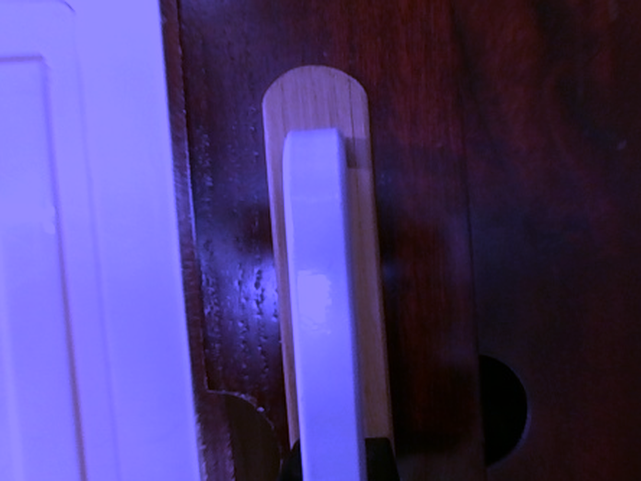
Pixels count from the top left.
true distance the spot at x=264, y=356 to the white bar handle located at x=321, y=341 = 4 centimeters
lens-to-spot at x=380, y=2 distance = 15 centimeters
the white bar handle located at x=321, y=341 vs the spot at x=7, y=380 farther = the spot at x=7, y=380
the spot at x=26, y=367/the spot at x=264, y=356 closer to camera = the spot at x=264, y=356
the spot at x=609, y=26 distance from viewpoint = 18 centimeters
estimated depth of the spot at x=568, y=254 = 18 centimeters
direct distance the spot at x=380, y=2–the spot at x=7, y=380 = 18 centimeters
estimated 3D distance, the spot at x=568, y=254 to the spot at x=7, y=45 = 20 centimeters
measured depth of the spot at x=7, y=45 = 20 centimeters
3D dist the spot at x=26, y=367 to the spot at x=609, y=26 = 23 centimeters
